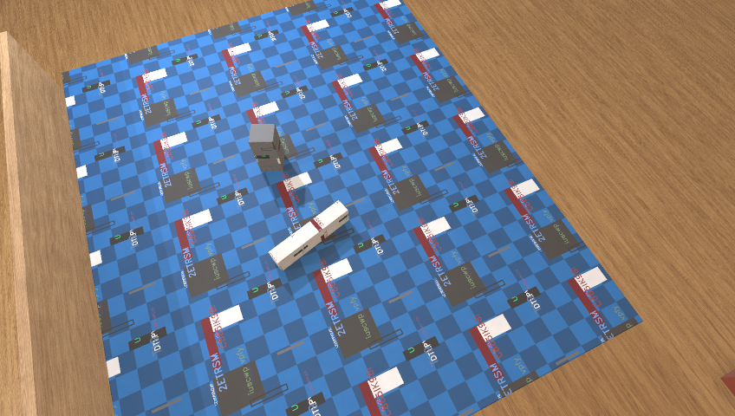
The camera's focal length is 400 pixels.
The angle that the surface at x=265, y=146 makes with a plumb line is 0°.
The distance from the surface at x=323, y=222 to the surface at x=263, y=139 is 23 cm.
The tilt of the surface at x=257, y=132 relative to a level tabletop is 0°.
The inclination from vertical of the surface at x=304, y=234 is 90°.
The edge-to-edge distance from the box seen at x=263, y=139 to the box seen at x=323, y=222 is 18 cm.
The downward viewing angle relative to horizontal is 63°.
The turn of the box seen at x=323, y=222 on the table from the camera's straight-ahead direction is 49°.
